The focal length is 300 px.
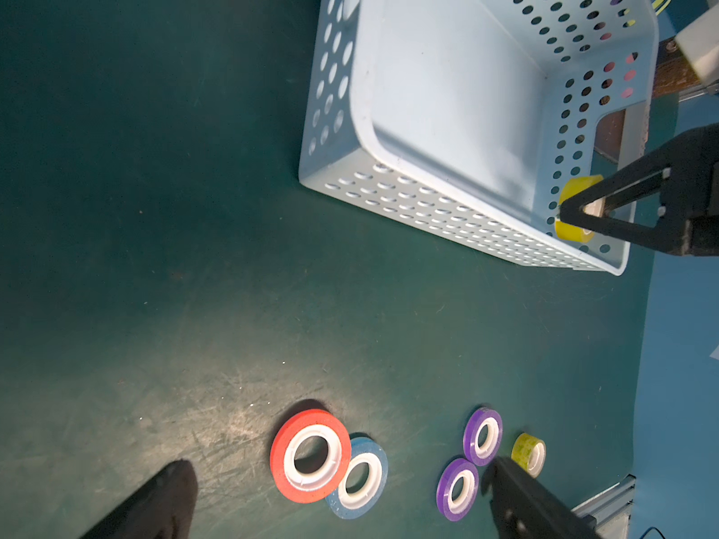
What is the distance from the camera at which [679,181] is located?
0.592ft

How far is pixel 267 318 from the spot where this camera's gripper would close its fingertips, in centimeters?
10.4

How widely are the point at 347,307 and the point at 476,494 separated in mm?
243

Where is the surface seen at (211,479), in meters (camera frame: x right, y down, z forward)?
(-0.085, 0.112, 0.163)

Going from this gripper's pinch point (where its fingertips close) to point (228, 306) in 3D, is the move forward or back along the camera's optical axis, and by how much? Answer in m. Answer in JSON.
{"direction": "forward", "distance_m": 0.073}

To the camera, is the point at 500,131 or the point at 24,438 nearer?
the point at 24,438

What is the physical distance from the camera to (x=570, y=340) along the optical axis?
411 mm

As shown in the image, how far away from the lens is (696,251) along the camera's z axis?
0.19m

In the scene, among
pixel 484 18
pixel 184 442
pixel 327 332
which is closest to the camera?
pixel 184 442

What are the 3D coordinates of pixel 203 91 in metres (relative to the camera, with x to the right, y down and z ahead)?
(-0.081, -0.085, 0.155)

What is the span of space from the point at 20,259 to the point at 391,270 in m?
0.20

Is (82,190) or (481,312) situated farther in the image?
(481,312)

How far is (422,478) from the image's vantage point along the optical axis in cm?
26.4

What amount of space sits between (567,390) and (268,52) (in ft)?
1.60

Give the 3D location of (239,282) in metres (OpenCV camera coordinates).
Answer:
(-0.069, 0.008, 0.169)

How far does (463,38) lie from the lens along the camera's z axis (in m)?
0.26

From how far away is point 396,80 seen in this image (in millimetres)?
223

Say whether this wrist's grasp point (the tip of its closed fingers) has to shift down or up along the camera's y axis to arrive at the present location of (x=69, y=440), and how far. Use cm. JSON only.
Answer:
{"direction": "down", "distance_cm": 1.8}

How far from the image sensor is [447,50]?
0.25 meters

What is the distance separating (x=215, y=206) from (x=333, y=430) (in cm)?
15.2

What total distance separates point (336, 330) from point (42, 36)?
0.632 feet

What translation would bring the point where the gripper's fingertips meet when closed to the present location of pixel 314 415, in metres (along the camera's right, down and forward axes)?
(-0.025, 0.035, 0.100)

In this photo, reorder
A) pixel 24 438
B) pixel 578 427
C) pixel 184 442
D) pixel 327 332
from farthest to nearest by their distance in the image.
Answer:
pixel 578 427, pixel 327 332, pixel 184 442, pixel 24 438

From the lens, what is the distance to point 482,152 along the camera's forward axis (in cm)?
28.3

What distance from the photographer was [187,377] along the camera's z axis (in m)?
0.15

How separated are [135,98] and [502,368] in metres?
0.36

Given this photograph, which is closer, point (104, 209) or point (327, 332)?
point (104, 209)
